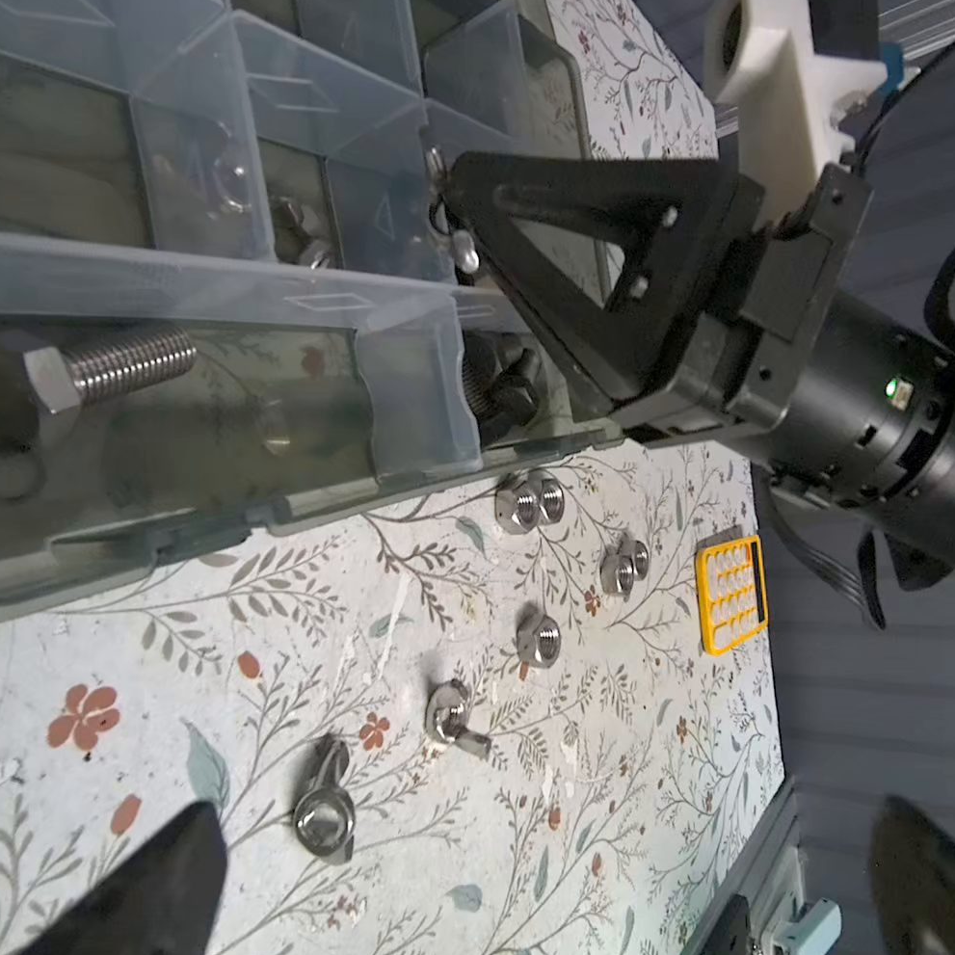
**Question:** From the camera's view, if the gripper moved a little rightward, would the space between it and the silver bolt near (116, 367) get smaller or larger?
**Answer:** Larger.

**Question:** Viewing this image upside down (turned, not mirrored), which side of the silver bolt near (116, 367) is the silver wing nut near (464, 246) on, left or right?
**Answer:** Left.

